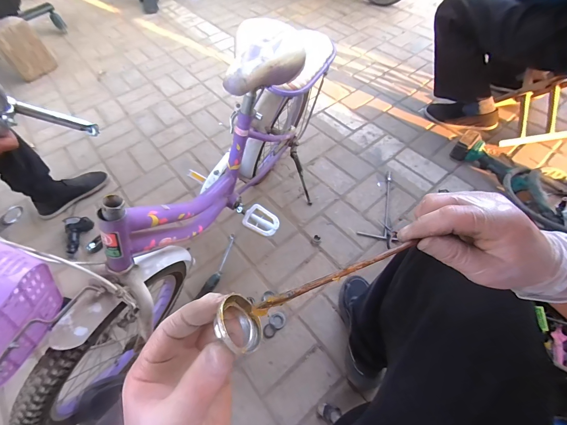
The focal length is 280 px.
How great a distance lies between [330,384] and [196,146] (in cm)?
96.3

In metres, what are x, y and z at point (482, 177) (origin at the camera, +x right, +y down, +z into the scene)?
(0.721, -0.126, 1.004)

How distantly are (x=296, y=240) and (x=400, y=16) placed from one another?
62.61 inches

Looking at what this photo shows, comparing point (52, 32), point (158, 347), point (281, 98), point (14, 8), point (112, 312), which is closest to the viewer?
point (158, 347)

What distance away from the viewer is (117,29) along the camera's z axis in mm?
1741

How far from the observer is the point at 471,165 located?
3.339ft

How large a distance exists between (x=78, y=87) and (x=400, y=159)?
61.92 inches

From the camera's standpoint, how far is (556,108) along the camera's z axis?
1034 millimetres

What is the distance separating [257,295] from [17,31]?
1.691 m

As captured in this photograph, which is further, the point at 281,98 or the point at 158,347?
the point at 281,98

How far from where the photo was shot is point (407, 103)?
3.999 feet

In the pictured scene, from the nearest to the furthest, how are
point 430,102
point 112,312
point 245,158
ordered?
point 112,312, point 245,158, point 430,102

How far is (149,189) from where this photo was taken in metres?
1.045

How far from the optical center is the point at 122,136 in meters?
1.211

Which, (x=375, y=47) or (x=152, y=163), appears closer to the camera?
(x=152, y=163)

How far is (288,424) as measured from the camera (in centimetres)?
64.7

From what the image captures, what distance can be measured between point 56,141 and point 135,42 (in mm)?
824

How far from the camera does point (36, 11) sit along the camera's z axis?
1.538 meters

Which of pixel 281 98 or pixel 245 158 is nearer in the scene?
pixel 281 98

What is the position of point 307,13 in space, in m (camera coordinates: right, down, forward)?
(0.151, -1.248, 1.734)

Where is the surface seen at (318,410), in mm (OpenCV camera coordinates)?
(81, 460, 643)

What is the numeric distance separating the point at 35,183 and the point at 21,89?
94.5 centimetres

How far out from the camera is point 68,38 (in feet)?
5.530
